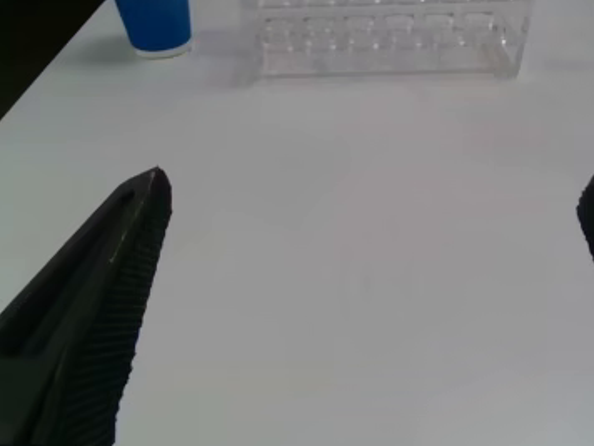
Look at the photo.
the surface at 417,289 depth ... 28.7 cm
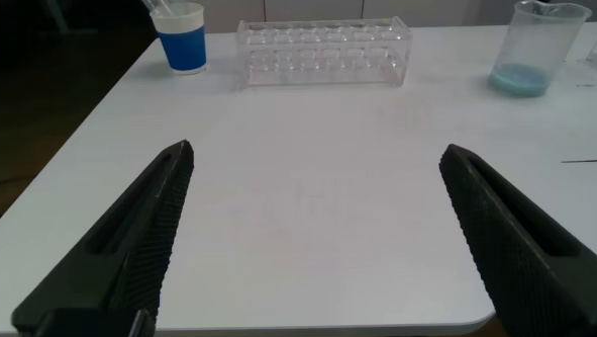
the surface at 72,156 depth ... 36.0 cm
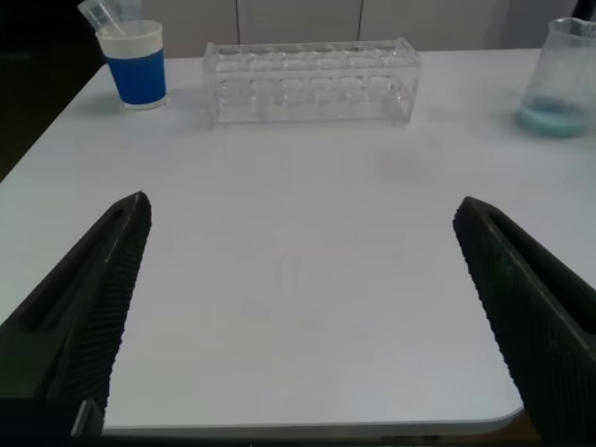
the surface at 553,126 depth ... 45.3 cm
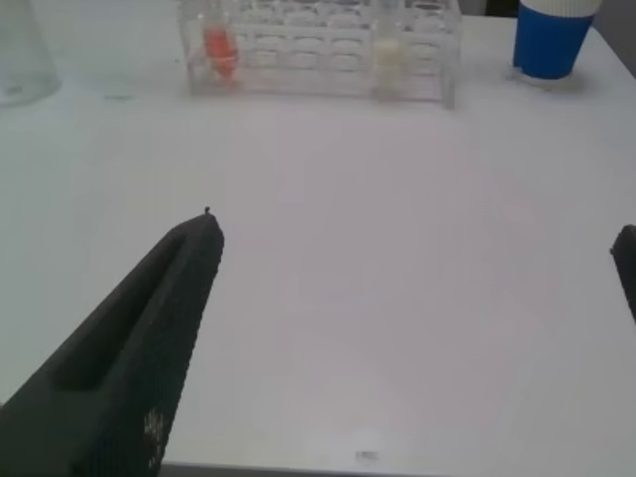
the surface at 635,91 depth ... 48.3 cm
